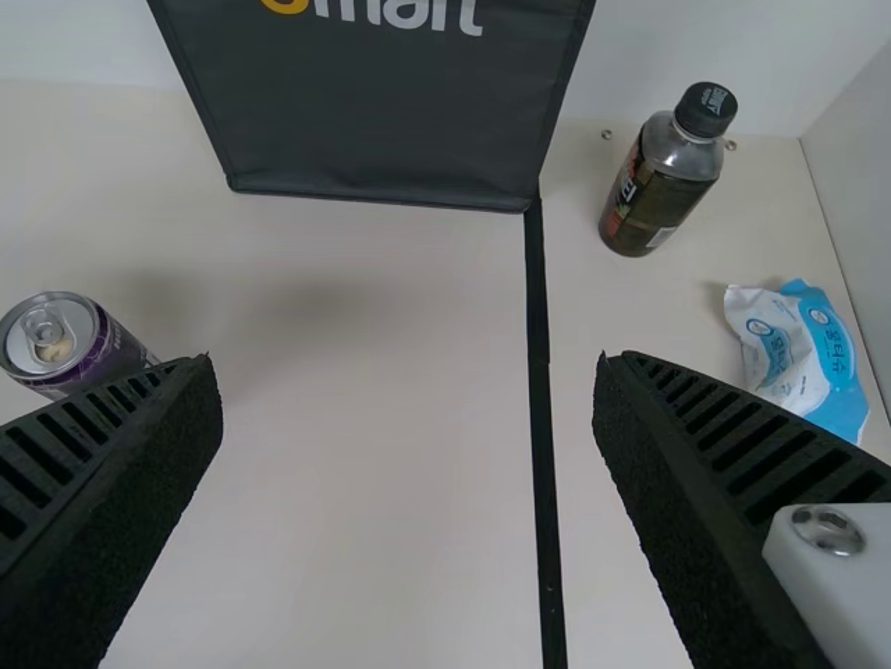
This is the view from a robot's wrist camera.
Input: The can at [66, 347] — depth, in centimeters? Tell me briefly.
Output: The distance between the lens and the can at [66, 347] is 29.6 centimeters.
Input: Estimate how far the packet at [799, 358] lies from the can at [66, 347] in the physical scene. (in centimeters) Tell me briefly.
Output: Going straight from the can at [66, 347] to the packet at [799, 358] covers 50.2 centimeters.
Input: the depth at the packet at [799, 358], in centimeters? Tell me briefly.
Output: From where the picture was taken, the packet at [799, 358] is about 42.4 centimeters away.
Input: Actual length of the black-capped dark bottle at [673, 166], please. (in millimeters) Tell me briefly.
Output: At its longest, the black-capped dark bottle at [673, 166] measures roughly 165 millimeters.
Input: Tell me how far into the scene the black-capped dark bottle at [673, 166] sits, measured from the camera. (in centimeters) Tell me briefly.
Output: The camera is separated from the black-capped dark bottle at [673, 166] by 41.8 centimeters.
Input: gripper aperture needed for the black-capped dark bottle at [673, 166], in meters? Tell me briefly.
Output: In reality, the black-capped dark bottle at [673, 166] is 0.068 meters wide.
